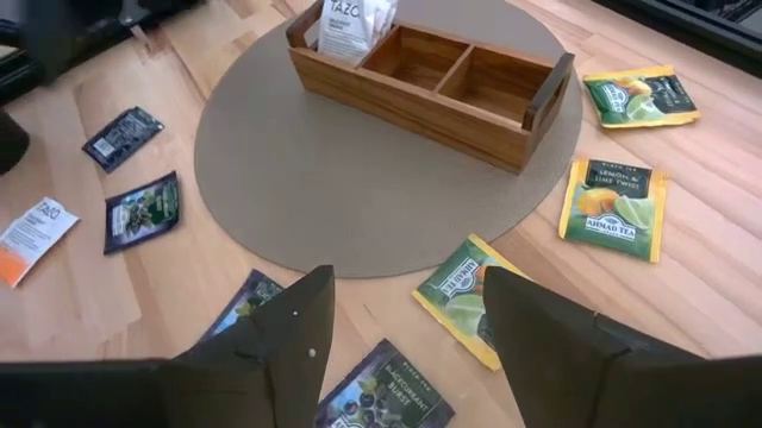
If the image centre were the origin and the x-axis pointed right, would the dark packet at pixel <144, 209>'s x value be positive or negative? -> negative
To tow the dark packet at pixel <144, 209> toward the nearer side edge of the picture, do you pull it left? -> yes
